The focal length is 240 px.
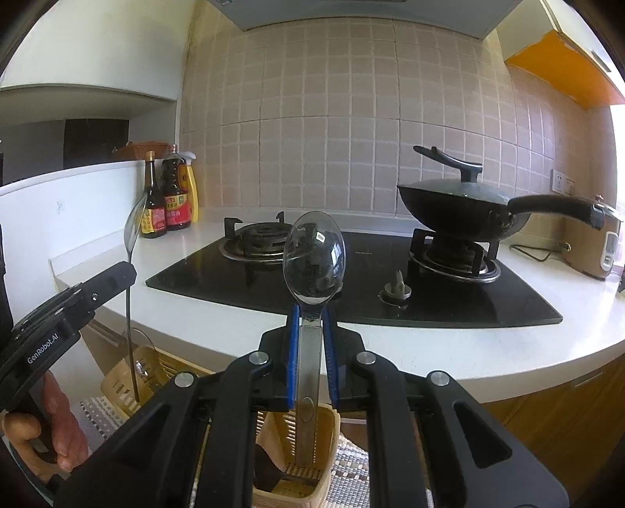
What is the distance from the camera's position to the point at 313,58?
23.32 inches

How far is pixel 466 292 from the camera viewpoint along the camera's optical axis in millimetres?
332

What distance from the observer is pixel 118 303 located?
28.7 centimetres

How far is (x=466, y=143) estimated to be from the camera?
1.934 feet

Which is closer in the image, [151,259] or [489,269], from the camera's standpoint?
[489,269]

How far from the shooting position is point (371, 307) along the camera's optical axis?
306 millimetres

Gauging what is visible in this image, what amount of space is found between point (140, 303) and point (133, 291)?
53 millimetres

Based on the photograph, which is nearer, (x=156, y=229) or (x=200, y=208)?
(x=156, y=229)

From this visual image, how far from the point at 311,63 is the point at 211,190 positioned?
0.58 m

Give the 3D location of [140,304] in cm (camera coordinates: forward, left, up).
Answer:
(29.1, 26.0, -7.6)

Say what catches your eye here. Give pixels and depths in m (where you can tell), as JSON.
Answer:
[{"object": "black gas hob", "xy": [352, 289], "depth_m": 0.355}, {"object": "tan holder", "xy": [326, 430], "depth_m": 0.125}, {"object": "lidded wok", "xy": [461, 207], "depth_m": 0.325}, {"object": "rice cooker", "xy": [594, 250]}, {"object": "white counter", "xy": [449, 352], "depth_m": 0.218}, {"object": "checked mat", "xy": [354, 469]}]

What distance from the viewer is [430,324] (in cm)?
26.8

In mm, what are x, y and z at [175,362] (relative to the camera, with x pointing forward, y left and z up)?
(167, 116, -92)

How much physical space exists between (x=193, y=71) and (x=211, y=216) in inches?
24.38

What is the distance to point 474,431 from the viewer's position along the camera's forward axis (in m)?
0.04

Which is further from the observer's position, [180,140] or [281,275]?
[180,140]

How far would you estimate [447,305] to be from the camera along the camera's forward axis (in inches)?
11.93

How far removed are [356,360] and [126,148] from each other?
932mm
